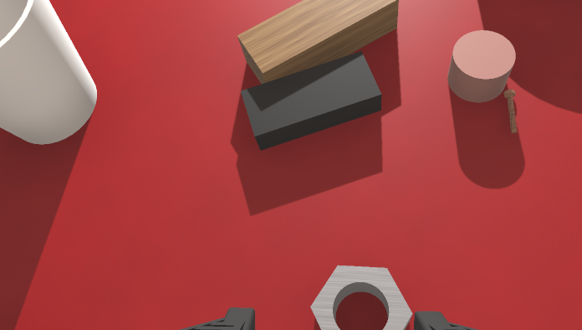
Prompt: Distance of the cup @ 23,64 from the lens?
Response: 10.0 inches.

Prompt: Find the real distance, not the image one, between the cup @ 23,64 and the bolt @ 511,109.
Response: 9.8 inches.

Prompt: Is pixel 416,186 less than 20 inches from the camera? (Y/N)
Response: Y.

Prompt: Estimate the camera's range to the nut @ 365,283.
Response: 9.3 inches.

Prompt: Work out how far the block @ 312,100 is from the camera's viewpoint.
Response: 11.2 inches.

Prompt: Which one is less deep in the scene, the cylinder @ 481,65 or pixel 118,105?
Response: The cylinder @ 481,65.

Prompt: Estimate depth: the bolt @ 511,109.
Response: 11.0 inches.

